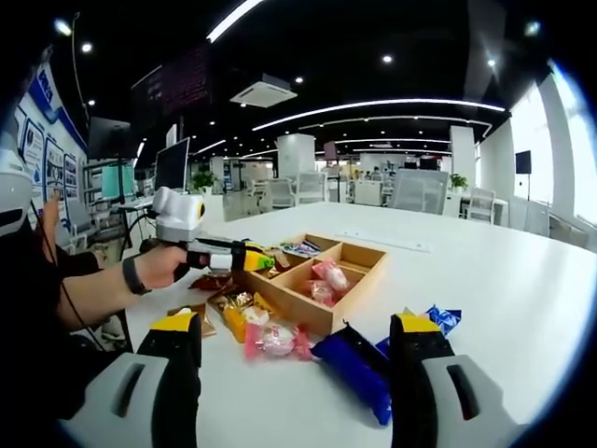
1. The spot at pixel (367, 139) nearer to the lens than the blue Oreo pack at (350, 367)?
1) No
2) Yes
1)
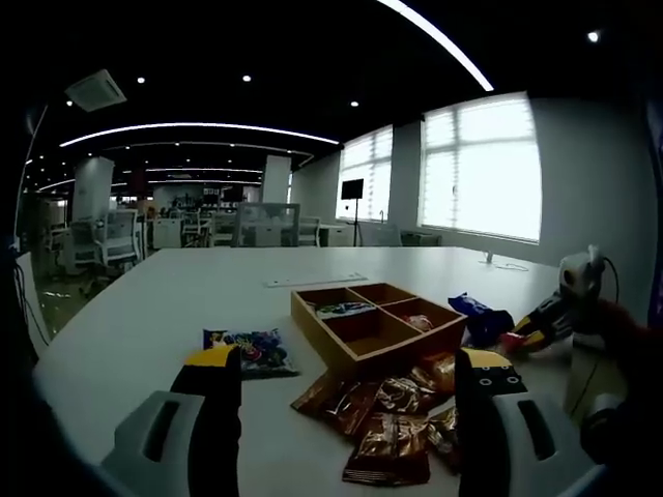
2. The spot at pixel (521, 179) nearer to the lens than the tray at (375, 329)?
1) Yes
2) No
2)
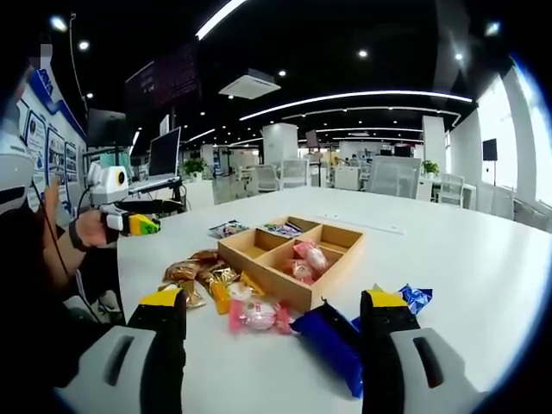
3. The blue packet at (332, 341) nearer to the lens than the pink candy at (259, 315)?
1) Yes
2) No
1)
